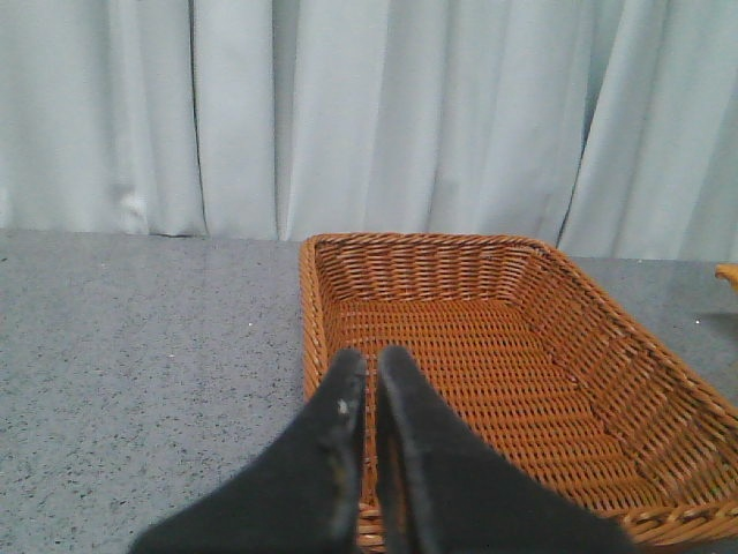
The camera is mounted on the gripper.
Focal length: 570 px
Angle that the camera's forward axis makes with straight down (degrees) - 65 deg
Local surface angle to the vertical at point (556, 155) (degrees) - 2 deg
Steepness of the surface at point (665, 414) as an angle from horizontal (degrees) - 63 deg
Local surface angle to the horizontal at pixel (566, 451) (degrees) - 3 deg
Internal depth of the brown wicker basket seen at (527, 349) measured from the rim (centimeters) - 5.5cm
